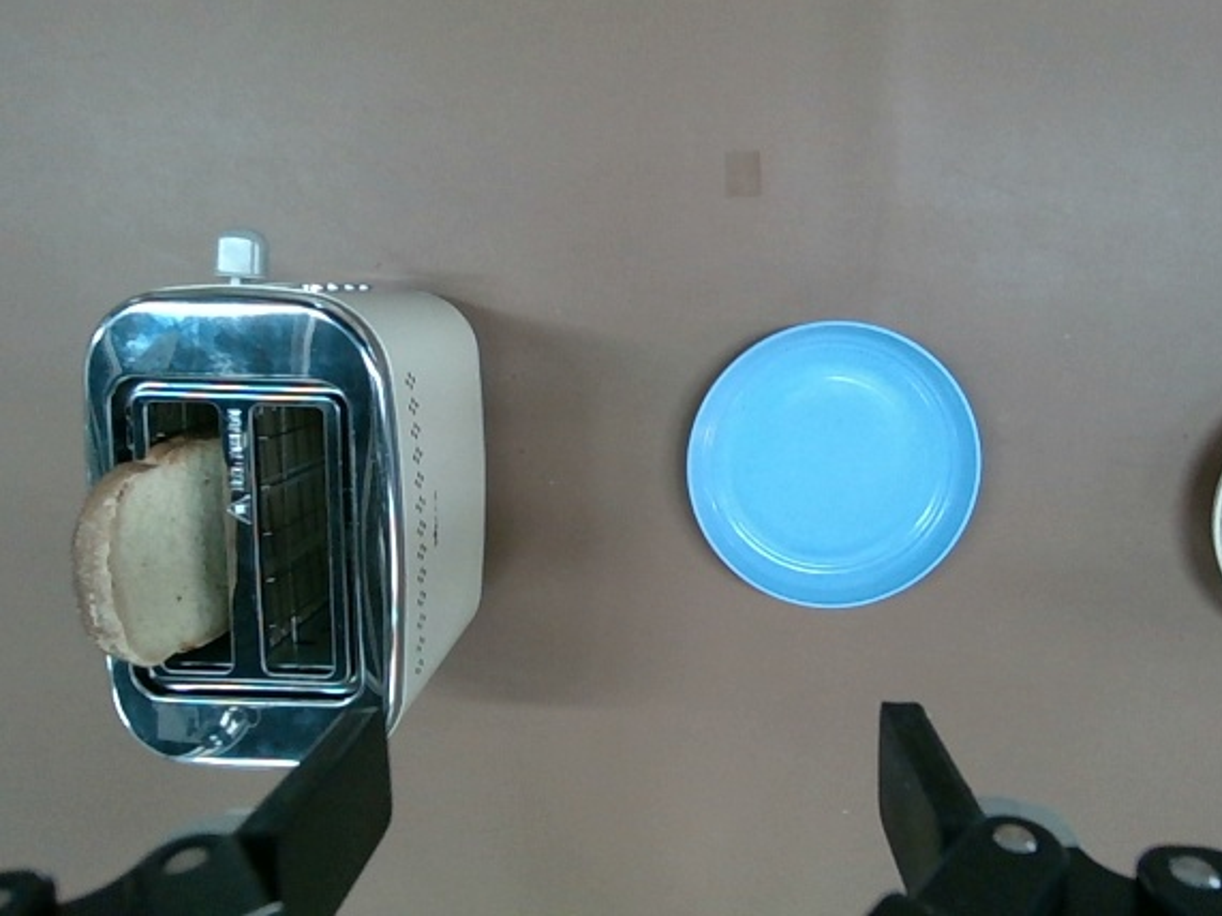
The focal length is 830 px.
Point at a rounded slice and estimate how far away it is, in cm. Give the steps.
Position in the image: (148, 574)
Edge pixels: (143, 459), (166, 659)
Size in the image = sqrt((166 - 143)^2 + (659 - 459)^2) = 201 px
Actual size: about 9.7 cm
Depth = focal length * actual size / size in the image = 830 * 9.7 / 201 = 40.1 cm
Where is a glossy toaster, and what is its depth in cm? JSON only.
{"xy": [416, 489], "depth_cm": 43.4}
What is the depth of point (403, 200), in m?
0.558
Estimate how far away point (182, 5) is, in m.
0.541
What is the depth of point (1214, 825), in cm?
62.1
